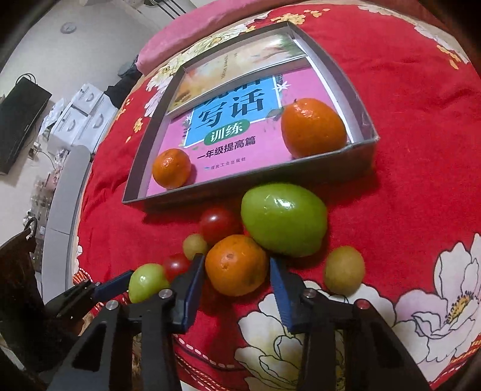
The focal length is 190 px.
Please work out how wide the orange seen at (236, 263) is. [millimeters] Side to side, the width of the orange seen at (236, 263) is about 37 millimetres.
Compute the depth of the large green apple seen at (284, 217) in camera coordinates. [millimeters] The large green apple seen at (284, 217) is at a depth of 92 millimetres.
